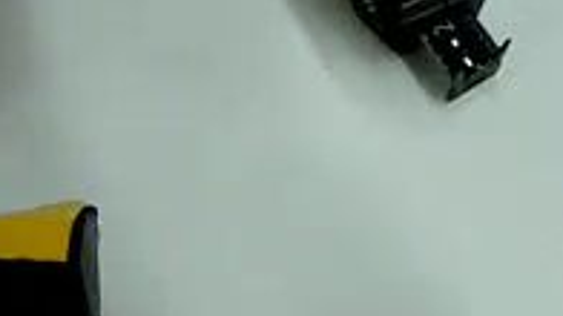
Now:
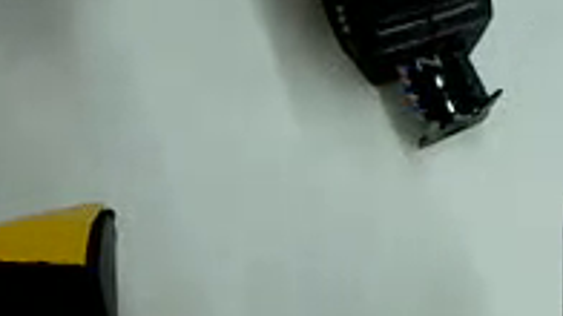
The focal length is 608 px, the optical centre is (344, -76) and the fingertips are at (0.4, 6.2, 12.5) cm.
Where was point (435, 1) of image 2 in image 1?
out of view
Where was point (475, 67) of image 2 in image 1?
[483, 26]
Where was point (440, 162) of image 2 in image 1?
[466, 113]
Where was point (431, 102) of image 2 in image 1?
[452, 59]
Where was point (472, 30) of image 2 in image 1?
out of view
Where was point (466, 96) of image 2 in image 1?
[480, 50]
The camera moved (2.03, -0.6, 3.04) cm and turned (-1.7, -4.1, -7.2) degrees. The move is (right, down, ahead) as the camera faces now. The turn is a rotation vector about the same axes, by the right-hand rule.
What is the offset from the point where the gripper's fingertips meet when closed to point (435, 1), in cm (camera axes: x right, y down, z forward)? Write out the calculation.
Match in image 1: out of view, so can't triangulate
Estimated depth ≈ 15.9 cm
Right of the camera = (x − centre x) × depth ÷ focal length = (435 − 344) × 15.9 ÷ 608 = 2.4 cm
Down from the camera = (y − centre y) × depth ÷ focal length = (1 − (-76)) × 15.9 ÷ 608 = 2.0 cm
Offset = (right, down, depth) − fingertips = (2.4, 2.0, 15.9) − (0.4, 6.2, 12.5) = (2.0, -4.2, 3.4) cm
Would closing now pinch that exact spot? no
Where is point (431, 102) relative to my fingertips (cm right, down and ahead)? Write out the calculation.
Match in image 1: (452, 59)
Lens distortion: small
Corrected for the turn = (452, 59) rotated by (1.7, 4.1, 7.2) degrees = (480, 57)
Parallax in x = 480 − 431 = 49 px
Pixels from centre = 480 − 344 = 136 px
Depth = (focal length × move right − pixels from centre × move ahead) ÷ parallax = (608 × 2.03 − 136 × 3.04) ÷ 49 = (1234.24 − 413.44) ÷ 49 = 820.8 ÷ 49 = 16.8 cm
Right of the camera ≈ 2.5 cm
Down from the camera ≈ 5.0 cm
Offset = (right, down, depth) − fingertips = (2.5, 5.0, 16.8) − (0.4, 6.2, 12.5) = (2.1, -1.2, 4.3) cm
Would closing now pinch that exact spot? no
